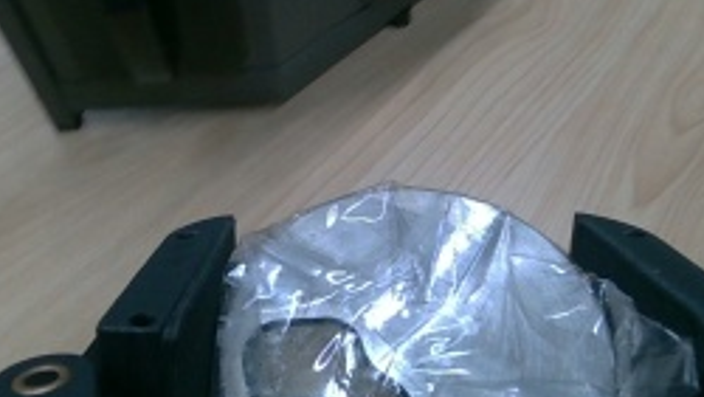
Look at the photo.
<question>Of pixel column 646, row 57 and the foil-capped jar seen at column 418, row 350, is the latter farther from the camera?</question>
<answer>No.</answer>
